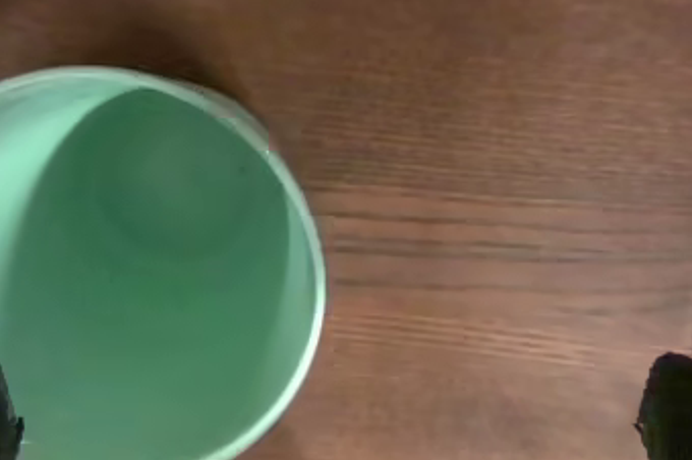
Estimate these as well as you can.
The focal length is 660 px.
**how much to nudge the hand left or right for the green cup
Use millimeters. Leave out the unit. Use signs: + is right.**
-67

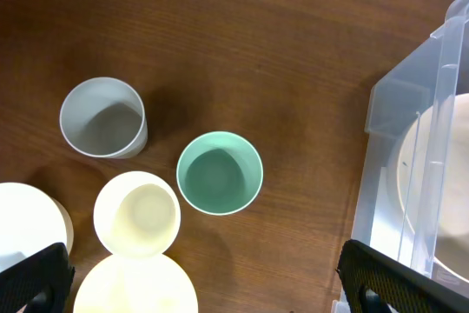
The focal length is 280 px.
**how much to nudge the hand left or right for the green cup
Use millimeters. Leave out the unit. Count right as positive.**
15

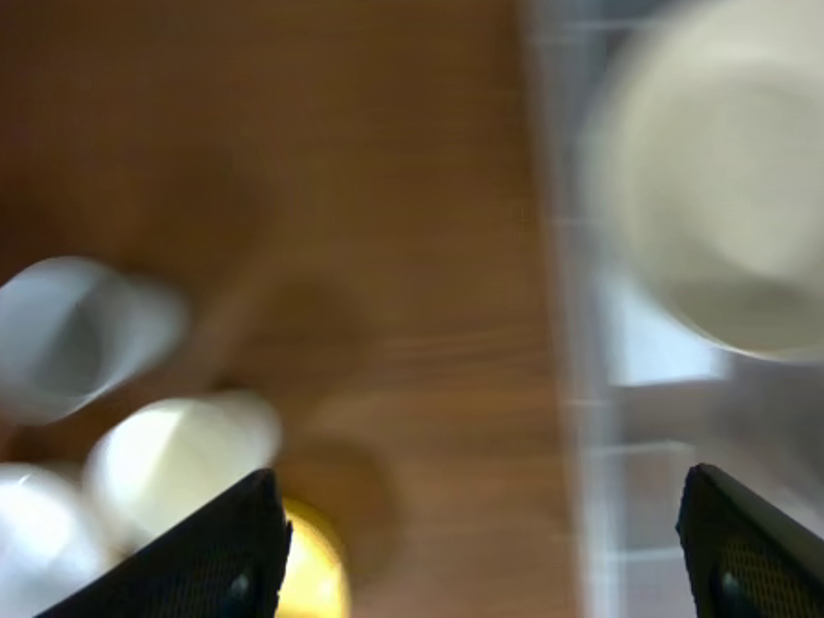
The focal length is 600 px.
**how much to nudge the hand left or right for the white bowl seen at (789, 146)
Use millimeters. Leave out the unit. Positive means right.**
187

